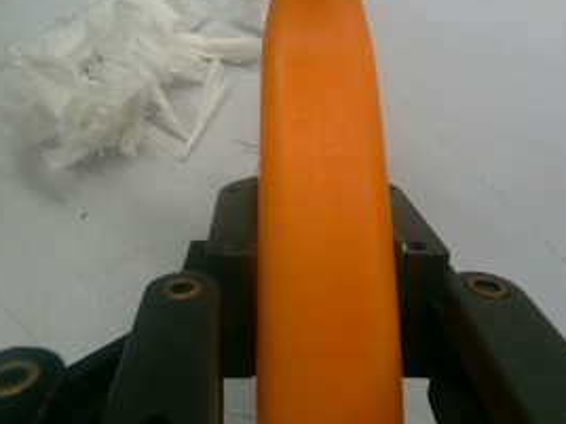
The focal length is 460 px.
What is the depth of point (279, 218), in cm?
7.8
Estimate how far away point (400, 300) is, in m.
0.078
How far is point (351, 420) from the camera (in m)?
0.066
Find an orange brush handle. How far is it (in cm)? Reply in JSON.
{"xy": [330, 395], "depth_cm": 6.7}
